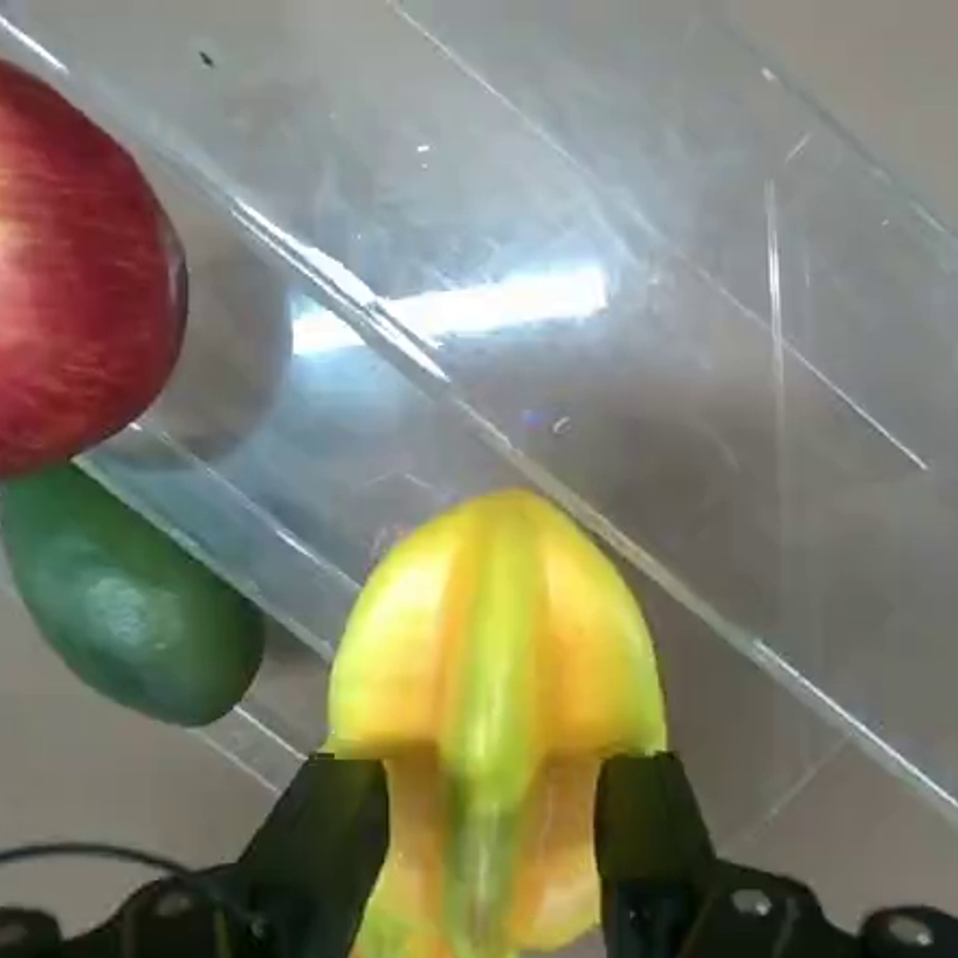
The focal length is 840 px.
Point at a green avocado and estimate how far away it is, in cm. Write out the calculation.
Pixel: (128, 605)
Edges: (1, 507), (239, 700)
Span in pixels = √((239 - 1)² + (700 - 507)²) = 306 px
Actual span ≈ 8.6 cm
Distance = focal length × actual span / span in pixels = 840 × 8.6 / 306 = 23.6 cm
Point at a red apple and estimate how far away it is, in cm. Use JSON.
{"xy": [5, 259], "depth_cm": 13.5}
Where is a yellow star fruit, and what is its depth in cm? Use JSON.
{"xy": [495, 672], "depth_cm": 14.8}
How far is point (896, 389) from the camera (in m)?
0.289
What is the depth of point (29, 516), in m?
0.229
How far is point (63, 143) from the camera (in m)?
0.143
